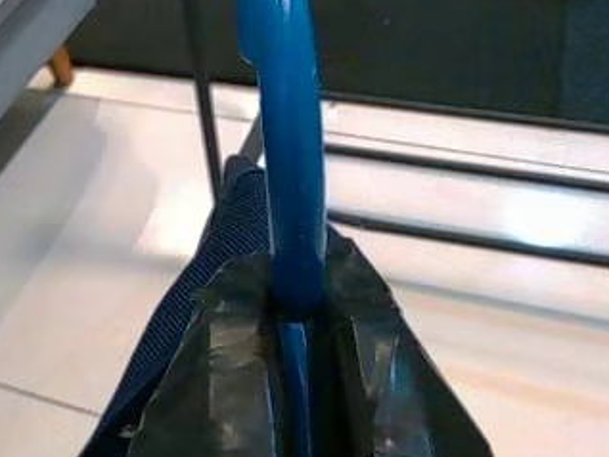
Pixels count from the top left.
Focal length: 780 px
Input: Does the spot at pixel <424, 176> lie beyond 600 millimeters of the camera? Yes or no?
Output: Yes.
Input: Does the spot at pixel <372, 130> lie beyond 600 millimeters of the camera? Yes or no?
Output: Yes.
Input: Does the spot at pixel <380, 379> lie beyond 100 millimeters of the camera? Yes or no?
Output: No.
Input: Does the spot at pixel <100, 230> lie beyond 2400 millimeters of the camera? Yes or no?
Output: No.
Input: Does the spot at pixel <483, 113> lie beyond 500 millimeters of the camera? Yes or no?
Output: Yes.
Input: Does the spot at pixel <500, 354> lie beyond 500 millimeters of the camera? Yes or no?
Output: Yes.
